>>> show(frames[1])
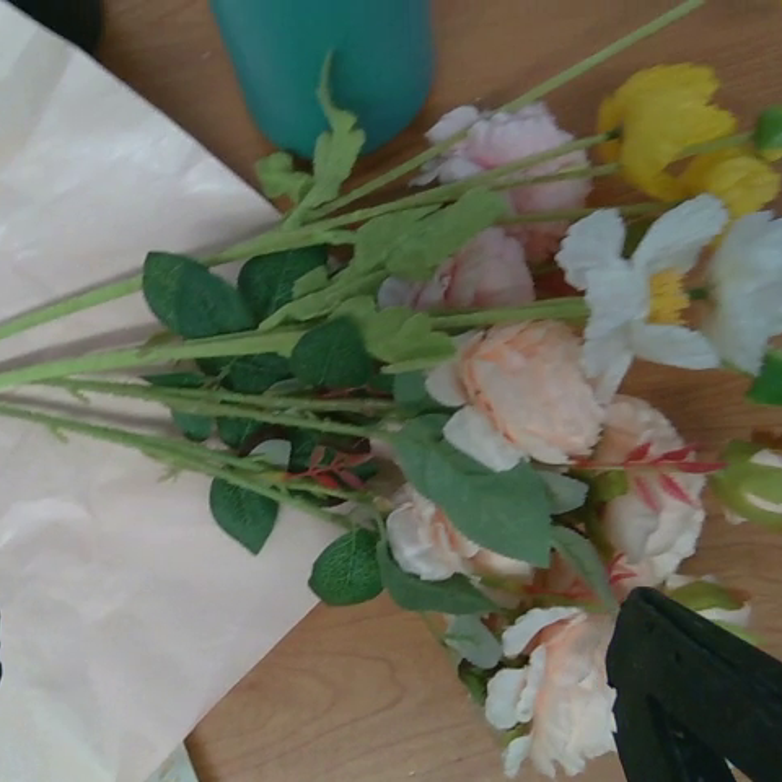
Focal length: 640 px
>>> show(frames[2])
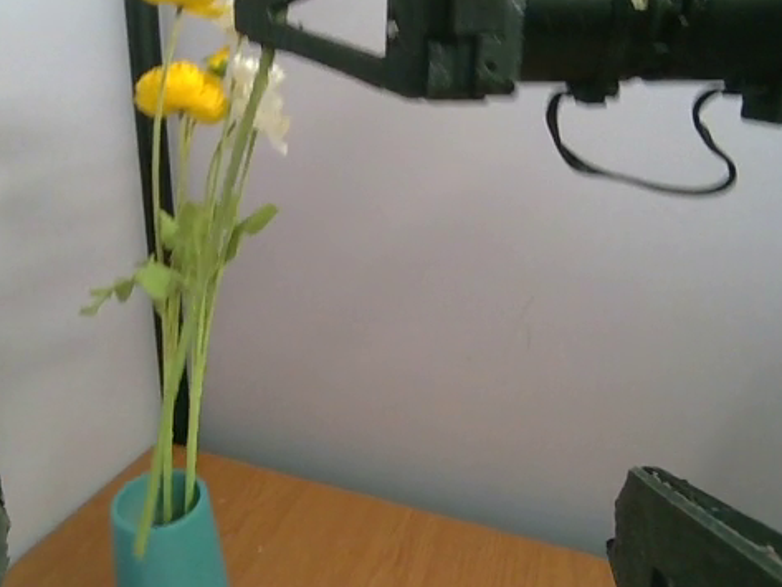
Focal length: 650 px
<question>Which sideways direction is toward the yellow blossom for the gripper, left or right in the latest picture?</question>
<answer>left</answer>
